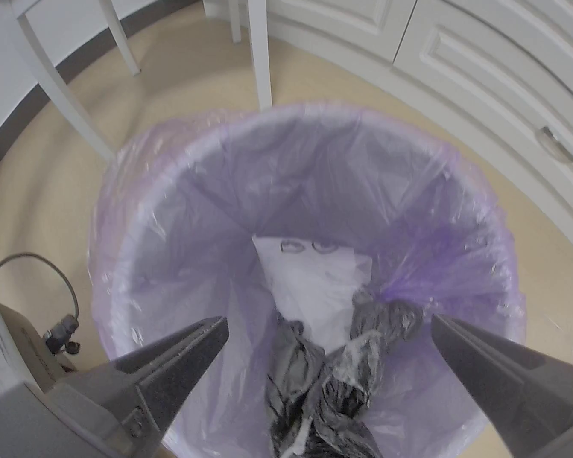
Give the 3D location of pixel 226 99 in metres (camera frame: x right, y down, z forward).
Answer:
(-0.149, -0.295, 0.464)

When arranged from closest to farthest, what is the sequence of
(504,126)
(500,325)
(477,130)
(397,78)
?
(500,325) → (504,126) → (477,130) → (397,78)

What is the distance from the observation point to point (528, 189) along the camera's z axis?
337 mm

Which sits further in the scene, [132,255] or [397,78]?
[397,78]

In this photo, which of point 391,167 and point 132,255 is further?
point 391,167

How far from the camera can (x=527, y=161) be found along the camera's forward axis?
298 millimetres

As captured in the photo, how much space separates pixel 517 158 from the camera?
12.34 inches

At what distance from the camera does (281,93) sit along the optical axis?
0.466 m

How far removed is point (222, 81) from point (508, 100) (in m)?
0.651

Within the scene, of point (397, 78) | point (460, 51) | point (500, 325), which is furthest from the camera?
point (397, 78)

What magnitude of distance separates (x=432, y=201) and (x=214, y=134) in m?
0.146

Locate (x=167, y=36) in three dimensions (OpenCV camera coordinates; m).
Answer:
(-0.474, -0.680, 0.599)

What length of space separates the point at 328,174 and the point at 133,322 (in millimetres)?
151

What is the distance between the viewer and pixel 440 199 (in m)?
0.122

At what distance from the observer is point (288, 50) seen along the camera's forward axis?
20.77 inches

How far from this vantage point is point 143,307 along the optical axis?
0.357 ft

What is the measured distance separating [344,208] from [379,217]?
1.13 inches

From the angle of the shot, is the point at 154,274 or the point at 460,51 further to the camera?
the point at 460,51

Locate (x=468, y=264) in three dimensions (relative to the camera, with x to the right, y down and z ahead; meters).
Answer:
(0.115, 0.026, 0.112)

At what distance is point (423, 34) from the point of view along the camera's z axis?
0.279 m

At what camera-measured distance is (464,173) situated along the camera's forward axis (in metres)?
0.111

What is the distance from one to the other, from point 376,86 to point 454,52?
22.3 centimetres

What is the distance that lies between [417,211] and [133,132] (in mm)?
591
